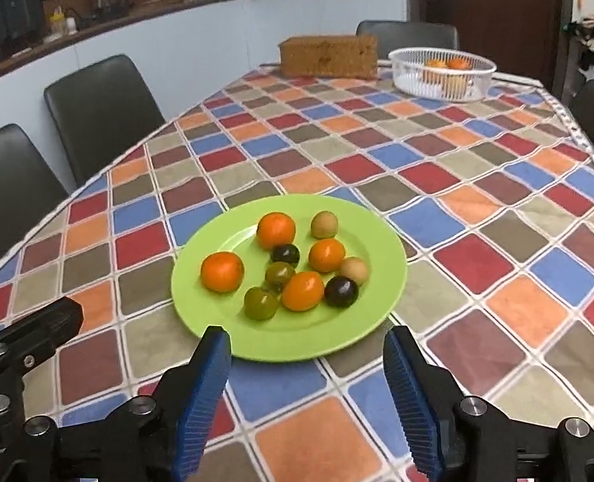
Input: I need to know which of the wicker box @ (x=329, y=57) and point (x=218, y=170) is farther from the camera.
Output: wicker box @ (x=329, y=57)
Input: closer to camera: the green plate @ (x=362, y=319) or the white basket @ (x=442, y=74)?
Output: green plate
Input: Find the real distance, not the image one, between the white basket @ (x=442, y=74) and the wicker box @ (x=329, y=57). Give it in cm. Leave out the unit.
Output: 31.7
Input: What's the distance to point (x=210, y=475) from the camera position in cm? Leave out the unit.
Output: 21.6
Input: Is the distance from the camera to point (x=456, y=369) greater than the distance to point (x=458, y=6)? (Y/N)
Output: N
